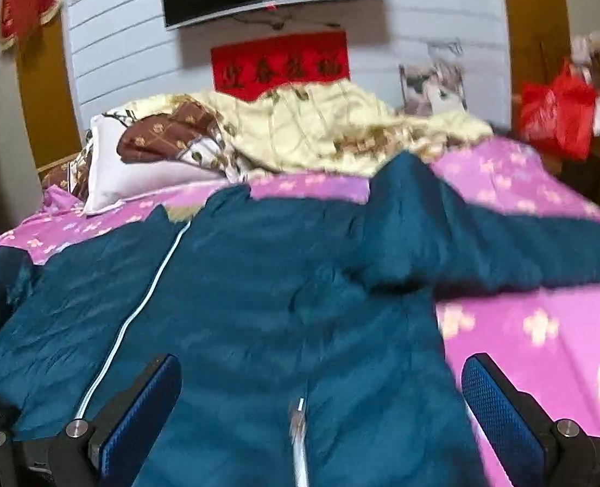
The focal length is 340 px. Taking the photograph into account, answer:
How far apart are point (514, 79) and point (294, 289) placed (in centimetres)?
128.4

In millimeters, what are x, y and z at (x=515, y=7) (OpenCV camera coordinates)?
(813, -937, 854)

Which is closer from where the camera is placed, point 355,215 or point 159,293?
point 159,293

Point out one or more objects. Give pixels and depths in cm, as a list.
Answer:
- silver zipper (300, 460): 16.1 cm
- jacket (270, 309): 29.4 cm
- red bag (557, 109): 80.8 cm

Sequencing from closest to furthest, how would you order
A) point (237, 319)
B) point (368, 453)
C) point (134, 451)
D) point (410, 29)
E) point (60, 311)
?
point (134, 451) < point (368, 453) < point (237, 319) < point (60, 311) < point (410, 29)

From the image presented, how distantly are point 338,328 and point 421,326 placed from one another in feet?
0.21

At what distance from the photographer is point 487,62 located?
100.0 centimetres

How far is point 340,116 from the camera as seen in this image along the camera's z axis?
0.97 m

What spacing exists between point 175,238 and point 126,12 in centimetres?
113.1

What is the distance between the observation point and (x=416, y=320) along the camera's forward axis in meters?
0.24

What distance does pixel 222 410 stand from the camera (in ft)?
0.64

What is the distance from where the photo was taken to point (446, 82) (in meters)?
1.05

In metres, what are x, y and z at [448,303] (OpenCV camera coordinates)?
(0.142, 0.057, 0.295)

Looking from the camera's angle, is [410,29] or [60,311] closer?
[60,311]

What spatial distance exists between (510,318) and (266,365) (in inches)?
8.68

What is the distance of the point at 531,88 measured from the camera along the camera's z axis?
96.4 cm

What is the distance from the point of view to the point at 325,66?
3.518 ft

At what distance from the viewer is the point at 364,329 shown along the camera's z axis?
242 mm
